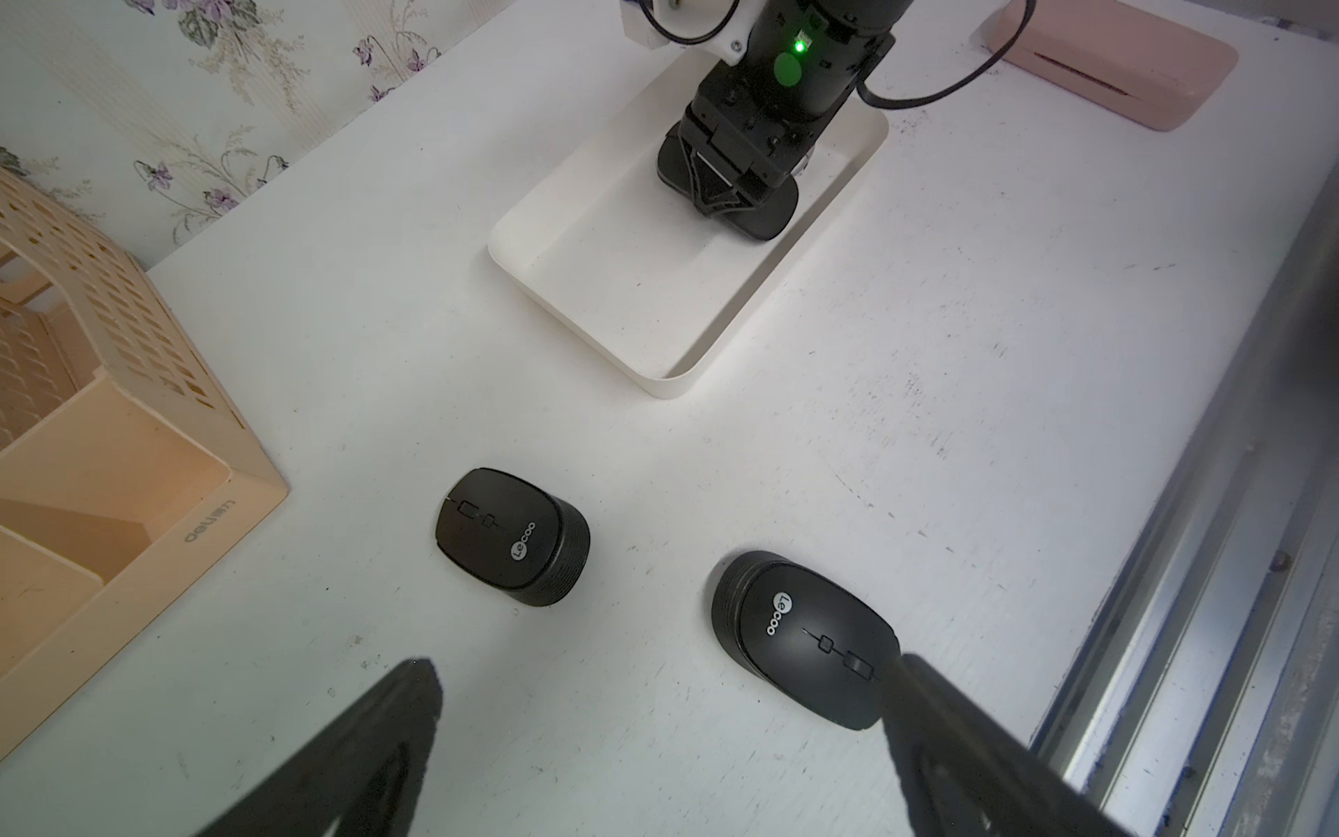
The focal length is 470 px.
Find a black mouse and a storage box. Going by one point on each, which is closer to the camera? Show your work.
Black mouse: at (792, 626), depth ~ 23.6 cm
Storage box: at (141, 480), depth ~ 29.8 cm
Depths: 23.6 < 29.8
Answer: black mouse
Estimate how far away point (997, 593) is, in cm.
26.0
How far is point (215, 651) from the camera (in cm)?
28.8
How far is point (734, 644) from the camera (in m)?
0.244
